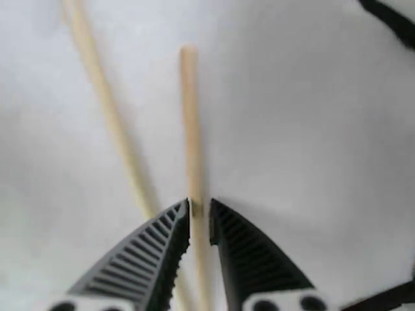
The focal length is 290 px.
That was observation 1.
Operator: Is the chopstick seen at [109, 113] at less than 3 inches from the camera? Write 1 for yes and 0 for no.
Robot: 0
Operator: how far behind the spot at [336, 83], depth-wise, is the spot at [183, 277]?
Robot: Approximately 2.0 inches.
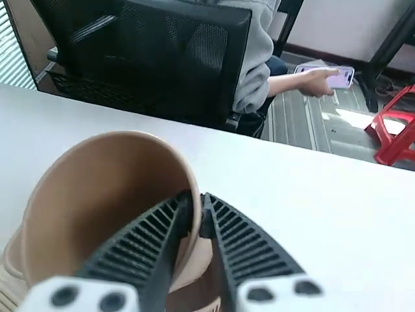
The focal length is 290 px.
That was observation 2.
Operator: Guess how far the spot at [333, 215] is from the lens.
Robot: The camera is 17.3 inches from the spot at [333, 215].
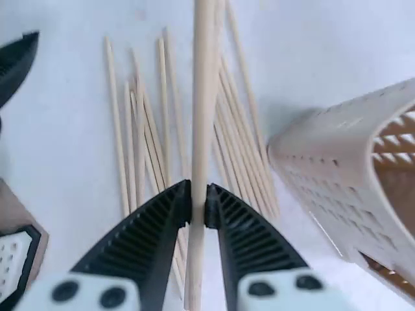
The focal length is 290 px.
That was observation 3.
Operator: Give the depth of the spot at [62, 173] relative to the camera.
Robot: I'd estimate 10.8 inches.
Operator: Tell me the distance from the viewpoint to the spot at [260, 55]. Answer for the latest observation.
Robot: Its depth is about 11.2 inches.
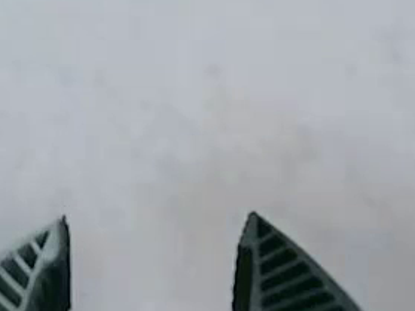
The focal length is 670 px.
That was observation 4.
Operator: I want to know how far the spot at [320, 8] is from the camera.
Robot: Roughly 9.5 inches from the viewpoint.
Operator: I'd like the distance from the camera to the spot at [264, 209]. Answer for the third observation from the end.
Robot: I'd say 16.8 inches.
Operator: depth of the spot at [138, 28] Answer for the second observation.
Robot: 20.9 inches from the camera.
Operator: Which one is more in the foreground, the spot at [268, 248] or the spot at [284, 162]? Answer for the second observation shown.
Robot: That would be the spot at [268, 248].
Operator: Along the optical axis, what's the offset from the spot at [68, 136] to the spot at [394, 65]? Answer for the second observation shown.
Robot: It's 67.3 inches deeper.
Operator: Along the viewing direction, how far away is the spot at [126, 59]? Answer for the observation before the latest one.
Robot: The depth is 11.0 inches.
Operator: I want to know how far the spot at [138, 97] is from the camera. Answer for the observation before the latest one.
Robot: 10.9 inches, roughly.
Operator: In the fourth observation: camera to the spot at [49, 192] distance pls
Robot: 8.3 inches, roughly.
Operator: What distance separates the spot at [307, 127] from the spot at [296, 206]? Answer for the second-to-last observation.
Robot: I'd say 3.7 inches.
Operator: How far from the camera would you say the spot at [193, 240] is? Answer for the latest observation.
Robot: Estimated at 8.2 inches.
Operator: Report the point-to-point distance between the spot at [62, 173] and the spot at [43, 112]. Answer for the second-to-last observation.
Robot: That's roughly 2.3 inches.
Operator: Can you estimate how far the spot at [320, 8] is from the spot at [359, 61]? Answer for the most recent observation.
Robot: Close to 0.9 inches.
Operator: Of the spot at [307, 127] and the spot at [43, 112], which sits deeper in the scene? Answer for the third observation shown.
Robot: Farther: the spot at [43, 112]
